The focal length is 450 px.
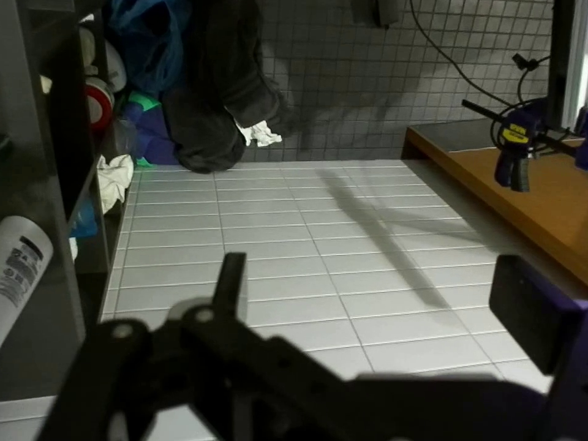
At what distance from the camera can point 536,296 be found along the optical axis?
134 mm

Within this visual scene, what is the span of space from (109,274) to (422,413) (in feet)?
3.242

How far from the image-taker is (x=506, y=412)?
8.6 cm

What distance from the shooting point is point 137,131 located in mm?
1412

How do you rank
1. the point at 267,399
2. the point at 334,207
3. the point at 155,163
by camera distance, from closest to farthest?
the point at 267,399, the point at 334,207, the point at 155,163

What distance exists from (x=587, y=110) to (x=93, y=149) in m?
0.800

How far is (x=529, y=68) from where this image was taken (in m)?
0.880

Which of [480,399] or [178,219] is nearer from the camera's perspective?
[480,399]

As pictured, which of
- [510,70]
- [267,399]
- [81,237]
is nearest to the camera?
[267,399]

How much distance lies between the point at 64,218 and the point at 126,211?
0.689 metres

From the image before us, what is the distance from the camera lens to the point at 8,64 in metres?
0.461

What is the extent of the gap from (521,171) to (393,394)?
0.739m

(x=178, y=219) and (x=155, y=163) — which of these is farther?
(x=155, y=163)

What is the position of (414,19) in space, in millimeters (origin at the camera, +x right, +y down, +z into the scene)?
(406, -681, 1525)

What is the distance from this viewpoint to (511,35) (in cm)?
162.7

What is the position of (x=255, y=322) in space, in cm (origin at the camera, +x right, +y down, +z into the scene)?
(-7.9, 20.6, 90.5)

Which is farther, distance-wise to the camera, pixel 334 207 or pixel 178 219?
pixel 334 207

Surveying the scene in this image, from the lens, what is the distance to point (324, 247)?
3.892 feet

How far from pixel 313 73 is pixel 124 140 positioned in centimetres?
68.5

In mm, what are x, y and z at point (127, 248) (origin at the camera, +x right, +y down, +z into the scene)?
(-410, 70, 1099)

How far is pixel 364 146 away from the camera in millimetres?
1734

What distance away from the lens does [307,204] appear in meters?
1.401

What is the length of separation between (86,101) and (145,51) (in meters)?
0.448
